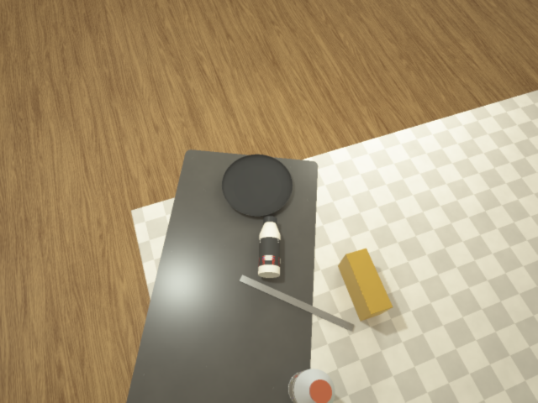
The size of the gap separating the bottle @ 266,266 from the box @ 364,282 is 125 mm.
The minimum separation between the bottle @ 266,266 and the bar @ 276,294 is 12 mm.
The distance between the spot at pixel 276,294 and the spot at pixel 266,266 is 65 mm.
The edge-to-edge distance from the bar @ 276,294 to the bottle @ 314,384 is 103 mm.
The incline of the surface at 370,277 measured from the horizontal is 0°.
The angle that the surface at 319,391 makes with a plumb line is 90°.
